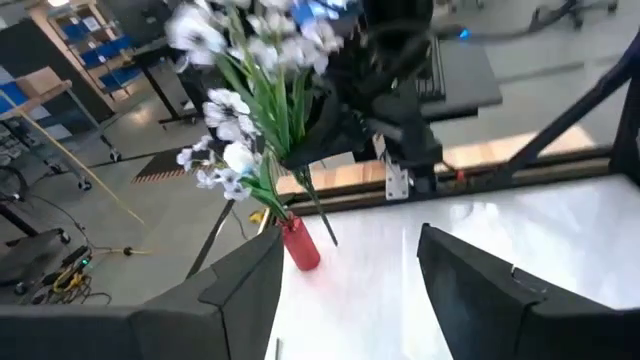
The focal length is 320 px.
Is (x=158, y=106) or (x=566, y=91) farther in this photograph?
(x=158, y=106)

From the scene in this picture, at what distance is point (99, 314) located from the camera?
3.5cm

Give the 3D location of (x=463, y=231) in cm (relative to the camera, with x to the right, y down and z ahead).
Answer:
(26.6, 9.2, 61.0)

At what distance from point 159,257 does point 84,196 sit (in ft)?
6.03

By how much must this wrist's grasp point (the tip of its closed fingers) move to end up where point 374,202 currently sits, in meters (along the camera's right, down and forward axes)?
(0.106, 0.025, 0.623)

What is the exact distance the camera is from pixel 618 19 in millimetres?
2671

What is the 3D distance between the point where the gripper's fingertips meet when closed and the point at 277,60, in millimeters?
206

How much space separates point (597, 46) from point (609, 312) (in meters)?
3.39

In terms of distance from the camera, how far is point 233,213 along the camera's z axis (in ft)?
7.71

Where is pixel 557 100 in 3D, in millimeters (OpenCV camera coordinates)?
(1576, -555, 2152)

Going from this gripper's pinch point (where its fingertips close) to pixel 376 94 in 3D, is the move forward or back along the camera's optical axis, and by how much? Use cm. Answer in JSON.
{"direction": "forward", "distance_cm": 20.6}

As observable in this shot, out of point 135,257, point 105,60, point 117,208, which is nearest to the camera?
point 135,257

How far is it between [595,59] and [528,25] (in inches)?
38.95

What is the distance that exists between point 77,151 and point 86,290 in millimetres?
2234

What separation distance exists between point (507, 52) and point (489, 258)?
3.45 metres

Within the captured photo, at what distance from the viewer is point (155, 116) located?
15.253ft

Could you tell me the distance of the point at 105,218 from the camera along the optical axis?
2.90 metres

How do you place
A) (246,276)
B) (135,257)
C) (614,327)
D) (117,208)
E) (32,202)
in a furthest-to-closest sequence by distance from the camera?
1. (32,202)
2. (117,208)
3. (135,257)
4. (246,276)
5. (614,327)

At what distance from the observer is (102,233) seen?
8.924 feet

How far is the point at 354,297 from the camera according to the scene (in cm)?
57.6

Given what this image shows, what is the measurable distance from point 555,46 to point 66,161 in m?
5.01

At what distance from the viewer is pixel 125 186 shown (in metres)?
3.28

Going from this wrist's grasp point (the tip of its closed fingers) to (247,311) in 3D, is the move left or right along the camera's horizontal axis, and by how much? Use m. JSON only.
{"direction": "left", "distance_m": 0.027}

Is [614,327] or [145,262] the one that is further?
[145,262]

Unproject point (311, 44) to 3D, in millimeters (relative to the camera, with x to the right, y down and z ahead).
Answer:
(-10, -116, 270)

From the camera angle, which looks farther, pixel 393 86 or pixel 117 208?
pixel 117 208

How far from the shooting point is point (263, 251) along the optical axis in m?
0.08
